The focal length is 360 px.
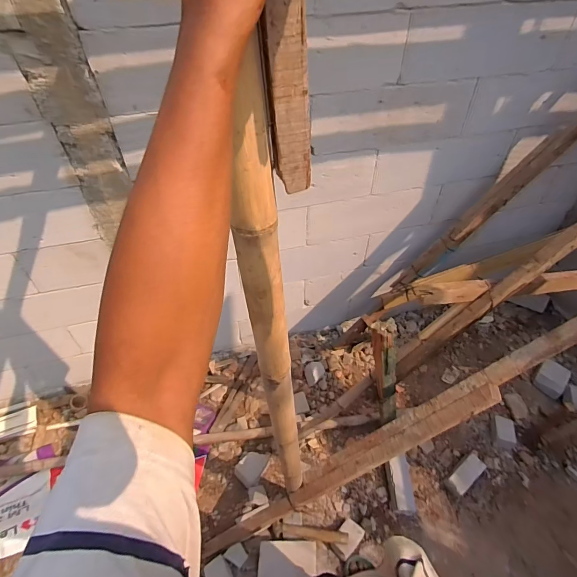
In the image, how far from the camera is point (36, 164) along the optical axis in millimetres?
1070

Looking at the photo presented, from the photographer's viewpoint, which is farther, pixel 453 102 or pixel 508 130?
pixel 508 130

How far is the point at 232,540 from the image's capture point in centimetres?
128.2

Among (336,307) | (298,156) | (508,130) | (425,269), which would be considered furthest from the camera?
(336,307)

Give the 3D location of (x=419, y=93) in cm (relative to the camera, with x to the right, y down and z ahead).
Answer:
(44.1, -65.8, 120.4)

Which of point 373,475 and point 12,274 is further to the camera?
point 373,475

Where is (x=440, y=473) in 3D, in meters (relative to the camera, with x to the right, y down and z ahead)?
(0.647, 0.789, 1.516)

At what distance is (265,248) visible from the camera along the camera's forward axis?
17.34 inches

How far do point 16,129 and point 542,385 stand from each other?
236.6cm

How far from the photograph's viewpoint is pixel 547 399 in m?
1.740

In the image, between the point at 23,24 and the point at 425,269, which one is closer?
the point at 23,24

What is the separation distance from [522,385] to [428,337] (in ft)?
3.238

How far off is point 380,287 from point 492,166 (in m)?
0.744

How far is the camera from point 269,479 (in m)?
1.496

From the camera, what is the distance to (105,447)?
199 millimetres

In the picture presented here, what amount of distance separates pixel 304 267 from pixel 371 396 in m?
0.644

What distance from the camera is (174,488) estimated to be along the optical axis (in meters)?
0.204

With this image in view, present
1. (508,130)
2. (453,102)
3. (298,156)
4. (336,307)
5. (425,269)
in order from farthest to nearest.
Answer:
(336,307), (425,269), (508,130), (453,102), (298,156)

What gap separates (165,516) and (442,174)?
5.251ft

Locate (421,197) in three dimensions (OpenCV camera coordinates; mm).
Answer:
(577, -396, 1546)

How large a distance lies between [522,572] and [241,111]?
1.773m

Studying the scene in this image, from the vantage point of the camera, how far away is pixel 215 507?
4.784 feet

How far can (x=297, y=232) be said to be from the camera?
1.509 meters
